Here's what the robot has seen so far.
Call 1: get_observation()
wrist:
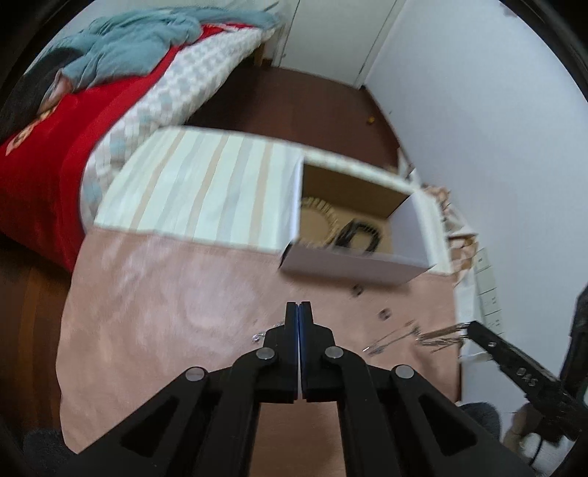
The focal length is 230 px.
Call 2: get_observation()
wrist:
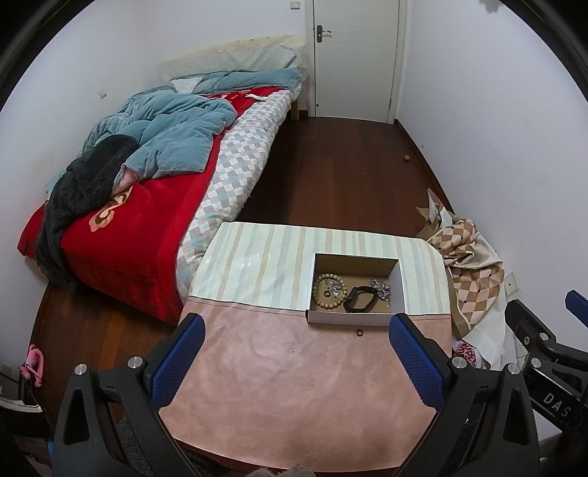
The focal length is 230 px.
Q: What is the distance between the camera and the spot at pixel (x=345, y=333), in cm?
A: 41.0
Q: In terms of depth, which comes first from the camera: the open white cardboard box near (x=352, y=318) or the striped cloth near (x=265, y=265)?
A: open white cardboard box
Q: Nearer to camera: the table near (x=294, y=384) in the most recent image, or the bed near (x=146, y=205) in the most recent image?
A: table
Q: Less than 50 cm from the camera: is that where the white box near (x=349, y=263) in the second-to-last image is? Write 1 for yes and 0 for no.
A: 1
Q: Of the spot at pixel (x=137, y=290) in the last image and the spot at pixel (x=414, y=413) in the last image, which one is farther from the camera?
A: spot at pixel (x=137, y=290) in the last image
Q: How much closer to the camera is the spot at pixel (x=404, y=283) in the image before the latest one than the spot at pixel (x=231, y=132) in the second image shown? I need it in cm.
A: 55.2
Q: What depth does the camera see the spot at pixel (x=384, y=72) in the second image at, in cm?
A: 157.9
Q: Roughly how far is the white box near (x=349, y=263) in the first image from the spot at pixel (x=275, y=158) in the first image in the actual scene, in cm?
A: 22.1
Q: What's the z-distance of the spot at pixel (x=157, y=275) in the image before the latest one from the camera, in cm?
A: 22.1
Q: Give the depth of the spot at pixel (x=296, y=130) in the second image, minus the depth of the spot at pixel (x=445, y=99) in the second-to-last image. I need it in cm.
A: 107.5
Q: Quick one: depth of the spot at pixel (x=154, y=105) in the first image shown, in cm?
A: 32.4
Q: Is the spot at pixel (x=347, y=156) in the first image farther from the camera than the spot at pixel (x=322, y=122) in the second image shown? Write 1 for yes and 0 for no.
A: 0
